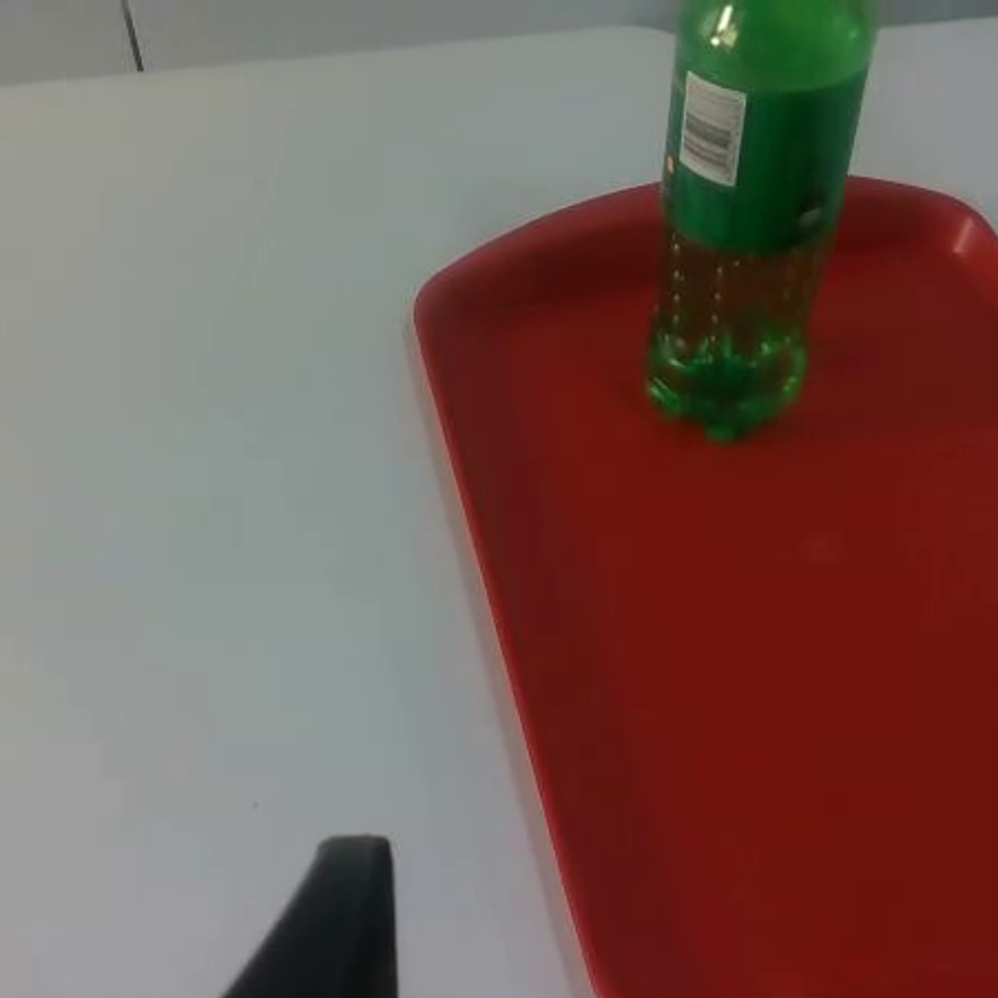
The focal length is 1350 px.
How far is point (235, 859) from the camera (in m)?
0.431
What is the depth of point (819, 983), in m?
0.397
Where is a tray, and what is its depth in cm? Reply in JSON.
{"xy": [815, 653], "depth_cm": 47.1}
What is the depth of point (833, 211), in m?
0.460
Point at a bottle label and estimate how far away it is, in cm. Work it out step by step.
Pixel: (757, 160)
Endpoints: (667, 156), (848, 163)
Size in the image = √((848 - 667)² + (163 - 156)²) = 181 px
Actual size ≈ 5.8 cm
Depth = focal length · actual size / size in the image = 1350 · 5.8 / 181 = 43.3 cm
